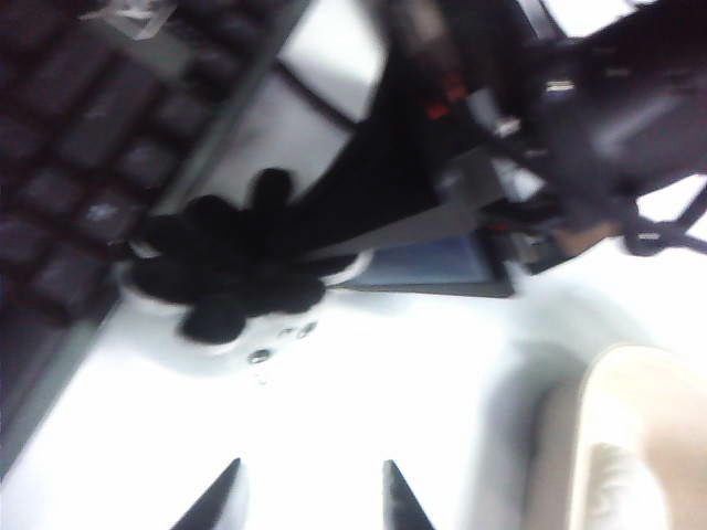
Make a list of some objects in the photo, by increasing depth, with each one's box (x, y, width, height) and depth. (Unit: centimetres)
black keyboard: [0, 0, 307, 473]; 17.3 cm
small metal nut: [247, 349, 26, 15]; 19.0 cm
beige plastic container: [524, 346, 183, 184]; 28.4 cm

